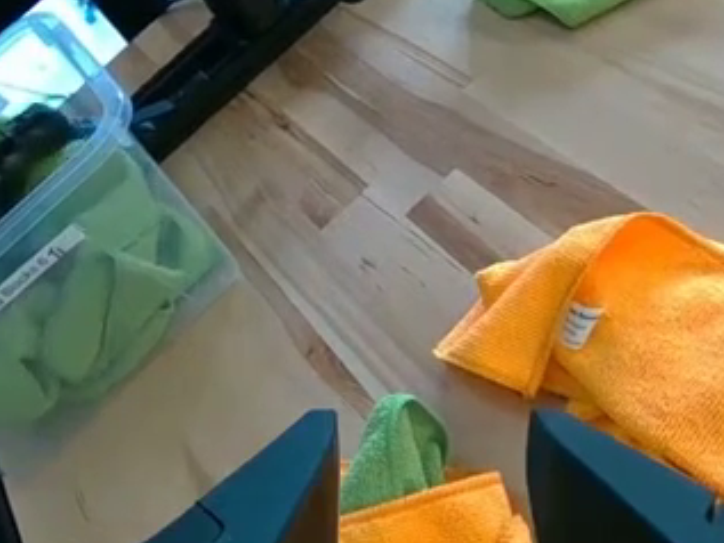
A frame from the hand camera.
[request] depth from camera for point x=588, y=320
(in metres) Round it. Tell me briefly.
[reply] Approximately 0.34 m.
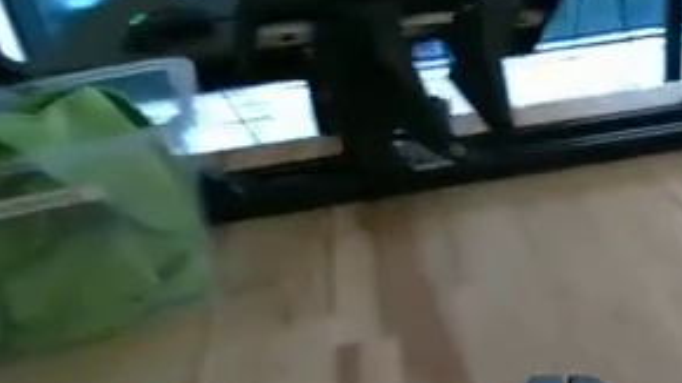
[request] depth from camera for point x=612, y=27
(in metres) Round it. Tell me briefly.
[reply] Approximately 3.38 m.
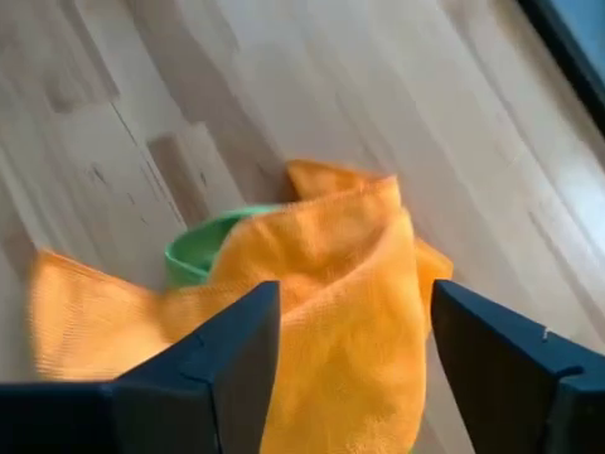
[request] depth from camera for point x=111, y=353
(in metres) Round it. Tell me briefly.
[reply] Approximately 0.24 m.
